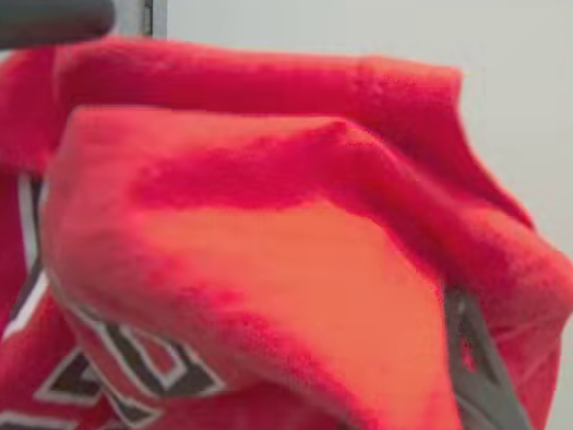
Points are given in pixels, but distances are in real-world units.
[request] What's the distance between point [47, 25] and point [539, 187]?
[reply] Around 52.3 cm.
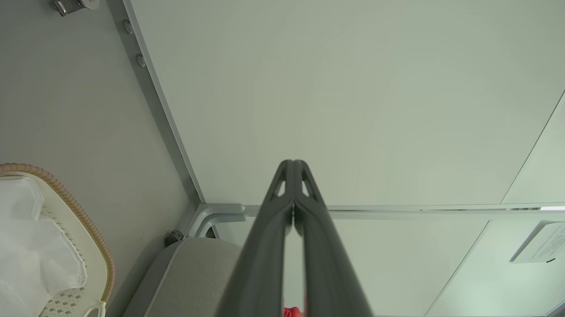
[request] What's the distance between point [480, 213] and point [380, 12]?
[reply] Around 83.3 cm.
